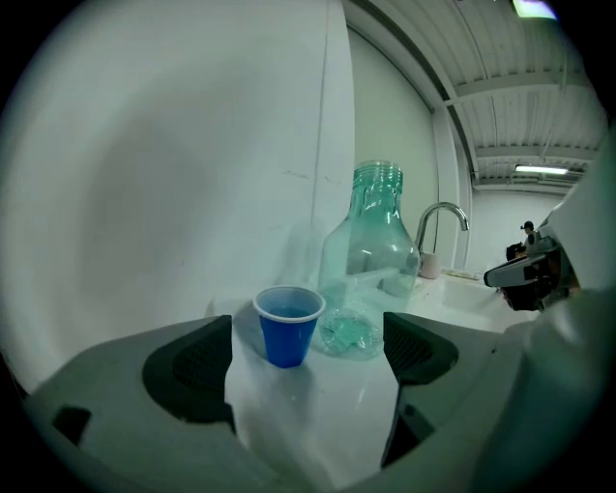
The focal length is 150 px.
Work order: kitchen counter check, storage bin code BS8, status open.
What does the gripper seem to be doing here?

It seems to be getting ready to grasp the item that stands between its open jaws.

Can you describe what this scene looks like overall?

A gripper's two jaws reach toward a white surface where a blue cup with a white rim stands near a clear, green-tinted jug. Behind them are a curved metal tap and pale walls under a ribbed white ceiling with lights. Another piece of dark and white equipment can be seen on the right.

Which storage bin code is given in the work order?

The storage bin code is BS8.

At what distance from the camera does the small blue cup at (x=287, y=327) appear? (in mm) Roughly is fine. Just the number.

118

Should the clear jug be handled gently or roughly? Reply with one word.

Gently

